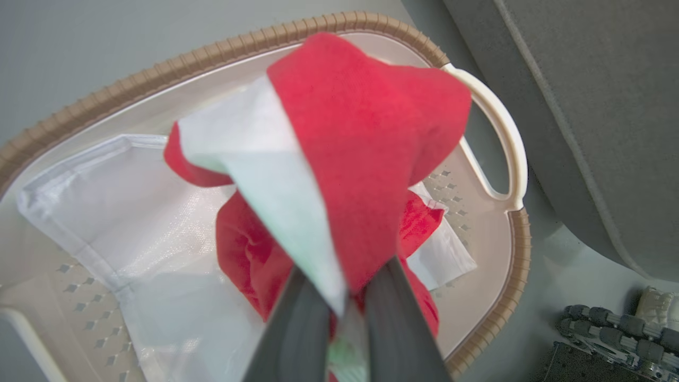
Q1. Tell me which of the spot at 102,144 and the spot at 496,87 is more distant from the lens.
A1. the spot at 496,87

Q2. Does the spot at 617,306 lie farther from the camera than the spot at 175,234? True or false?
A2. true

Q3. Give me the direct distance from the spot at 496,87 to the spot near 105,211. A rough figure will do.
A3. 40 cm

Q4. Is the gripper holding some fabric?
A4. Yes, the gripper is holding some fabric.

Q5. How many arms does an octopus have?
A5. An octopus has eight arms.

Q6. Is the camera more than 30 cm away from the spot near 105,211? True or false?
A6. false

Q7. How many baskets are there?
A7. There is one basket.

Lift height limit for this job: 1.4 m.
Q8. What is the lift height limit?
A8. The lift height limit is 1.4 m.

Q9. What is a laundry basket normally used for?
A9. It is normally used for holding and carrying clothes.

